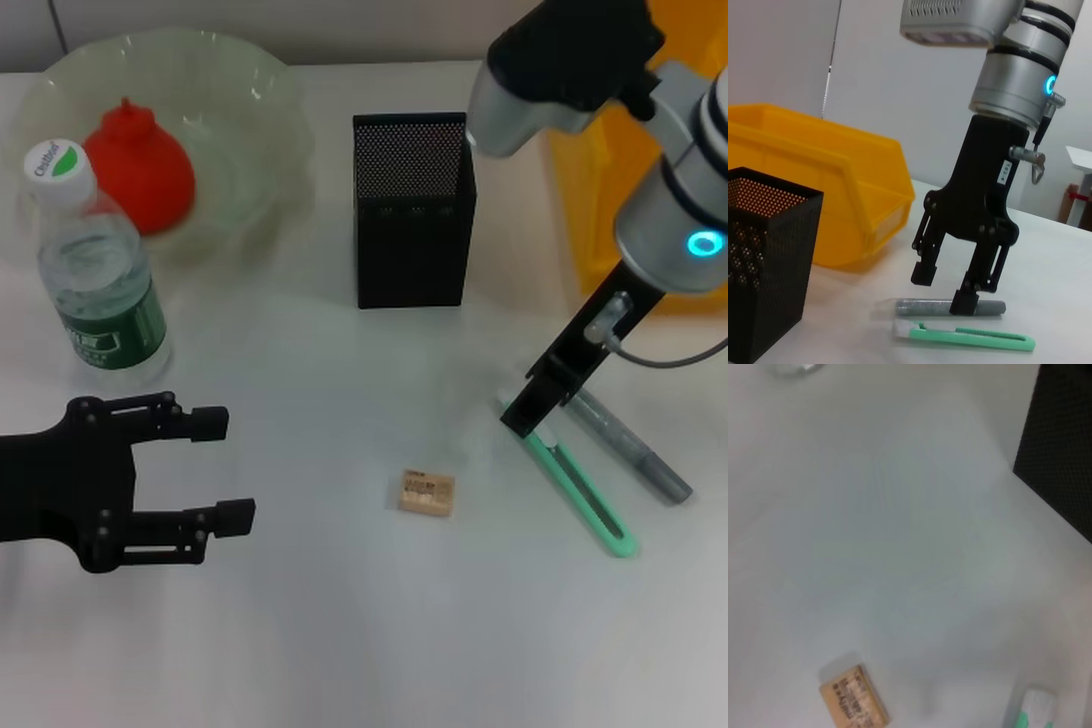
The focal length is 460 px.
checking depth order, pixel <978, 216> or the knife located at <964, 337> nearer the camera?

pixel <978, 216>

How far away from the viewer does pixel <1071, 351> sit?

approx. 16.0 inches

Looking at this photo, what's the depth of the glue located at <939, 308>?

approx. 16.3 inches

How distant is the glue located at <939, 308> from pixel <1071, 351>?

approx. 4.8 inches

